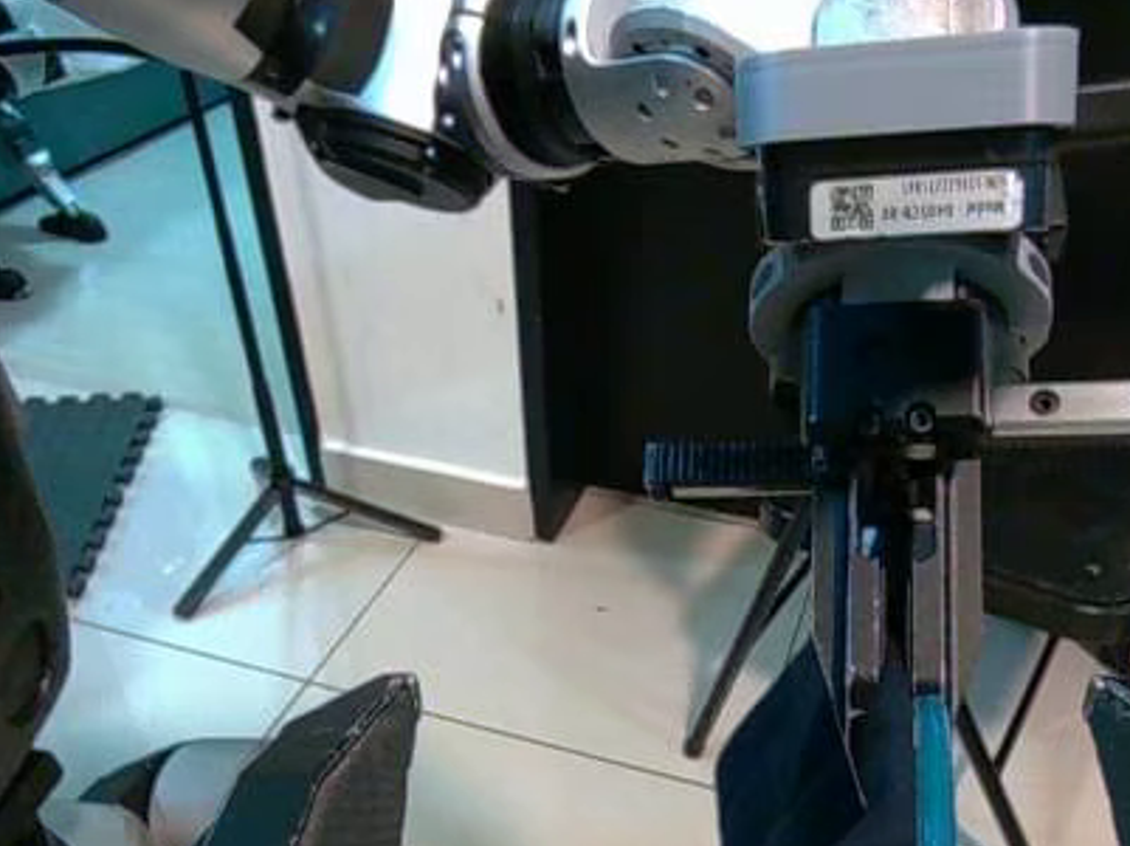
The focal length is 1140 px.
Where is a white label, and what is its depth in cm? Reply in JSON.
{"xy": [936, 201], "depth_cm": 21.6}
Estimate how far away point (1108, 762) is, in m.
0.110
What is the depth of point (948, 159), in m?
0.213
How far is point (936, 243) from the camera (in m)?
0.224
